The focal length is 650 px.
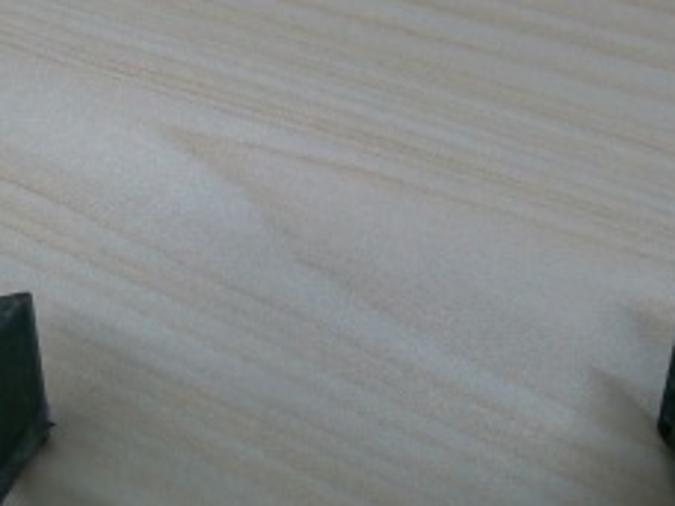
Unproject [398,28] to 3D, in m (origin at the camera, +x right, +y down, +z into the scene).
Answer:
(0.013, -0.048, 0.139)

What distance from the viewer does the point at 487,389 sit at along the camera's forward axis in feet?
0.33

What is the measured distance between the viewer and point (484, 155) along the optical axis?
0.12 meters

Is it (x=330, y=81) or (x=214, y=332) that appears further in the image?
(x=330, y=81)

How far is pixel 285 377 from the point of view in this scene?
10.0cm

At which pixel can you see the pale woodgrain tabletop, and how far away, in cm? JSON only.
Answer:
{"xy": [291, 143], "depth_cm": 12.2}

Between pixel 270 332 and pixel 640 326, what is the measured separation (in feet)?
0.20

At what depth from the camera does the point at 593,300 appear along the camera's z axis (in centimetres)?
11.0

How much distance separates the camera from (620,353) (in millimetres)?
105

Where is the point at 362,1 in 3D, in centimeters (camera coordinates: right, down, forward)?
(0.5, -5.5, 14.2)

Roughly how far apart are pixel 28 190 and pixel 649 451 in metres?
0.11

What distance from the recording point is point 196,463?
0.09 m

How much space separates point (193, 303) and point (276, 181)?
0.091ft

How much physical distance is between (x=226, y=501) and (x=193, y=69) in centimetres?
8.4

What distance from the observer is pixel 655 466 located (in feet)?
0.32

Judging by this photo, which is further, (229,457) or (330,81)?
(330,81)

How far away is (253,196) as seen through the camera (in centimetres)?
11.6
